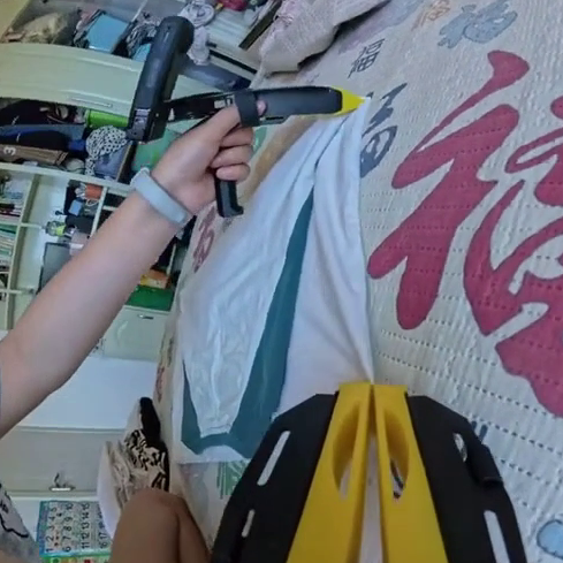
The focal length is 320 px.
Estimate the camera's range to the point at (357, 104). Report lengths in cm.
Looking through the camera, the point at (357, 104) is about 31.0 cm away.
What is the depth value of the point at (153, 495) in cm?
From the lens, the point at (153, 495) is about 51.4 cm away.
For this photo, is the point at (546, 457) or the point at (223, 495) closer to the camera?
Depth-wise, of the point at (546, 457) and the point at (223, 495), the nearer is the point at (546, 457).
What distance is the point at (101, 431) from the camera at in cm?
The point at (101, 431) lies at roughly 273.0 cm from the camera.
What's the camera's distance to the point at (242, 267) in cm?
The point at (242, 267) sits 44.1 cm from the camera.
what depth is the point at (226, 287) at
Report lengths in cm.
From the lens, the point at (226, 287) is about 47.8 cm away.
How far are the point at (546, 457) and the point at (153, 495) from each other in cm?
Measured point to point, the point at (546, 457) and the point at (153, 495) are 64.6 cm apart.
